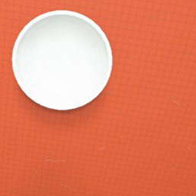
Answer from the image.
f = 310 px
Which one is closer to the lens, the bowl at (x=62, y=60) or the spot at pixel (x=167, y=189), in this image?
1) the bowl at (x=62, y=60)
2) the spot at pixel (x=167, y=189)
1) the bowl at (x=62, y=60)
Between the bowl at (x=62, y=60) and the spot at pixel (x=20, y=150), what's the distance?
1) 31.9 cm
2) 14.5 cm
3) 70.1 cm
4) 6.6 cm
2) 14.5 cm
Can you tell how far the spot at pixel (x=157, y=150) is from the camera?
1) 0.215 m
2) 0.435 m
2) 0.435 m
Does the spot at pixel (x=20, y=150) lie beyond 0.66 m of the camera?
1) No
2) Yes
1) No
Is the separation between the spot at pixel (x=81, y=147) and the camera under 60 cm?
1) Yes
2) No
1) Yes
